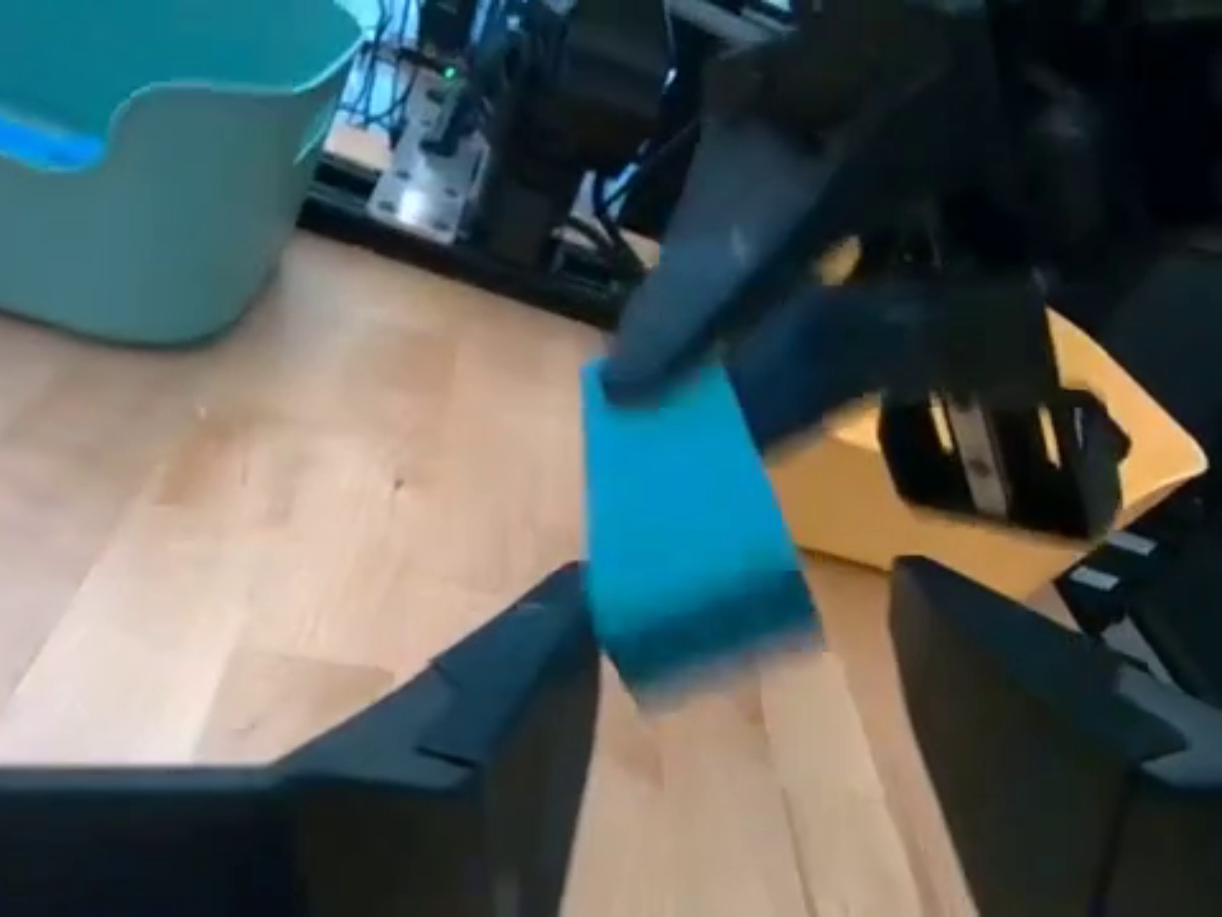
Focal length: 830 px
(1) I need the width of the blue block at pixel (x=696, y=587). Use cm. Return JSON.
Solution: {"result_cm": 2.3}
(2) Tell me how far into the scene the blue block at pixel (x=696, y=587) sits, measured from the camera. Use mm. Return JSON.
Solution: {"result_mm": 92}
